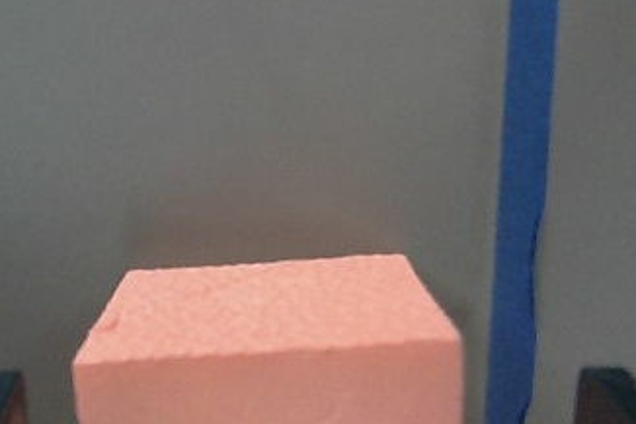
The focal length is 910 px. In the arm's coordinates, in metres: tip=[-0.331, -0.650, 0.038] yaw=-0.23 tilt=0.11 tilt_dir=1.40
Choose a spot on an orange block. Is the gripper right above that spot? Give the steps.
Orange block: at (270, 411)
Going straight down, the gripper lands at: (298, 396)
Error right in the picture ~ -0.006 m
Error up in the picture ~ 0.007 m
Picture right, in the arm's axes = (cos(yaw), sin(yaw)) = (cos(-0.23), sin(-0.23)) = (0.974, -0.228)
Picture up, in the arm's axes = (-sin(yaw), cos(yaw)) = (0.228, 0.974)
Move = error right * picture right + error up * picture up = -0.006 * (0.974, -0.228) + 0.007 * (0.228, 0.974) = (-0.004, 0.008) m
New position = tip + move = (-0.331, -0.650) + (-0.004, 0.008) = (-0.335, -0.642) m
Distance to move = sqrt((-0.004)**2 + 0.008**2) = 0.009 m
Lined up (within 0.02 m)? 0.009 < 0.02, so yes
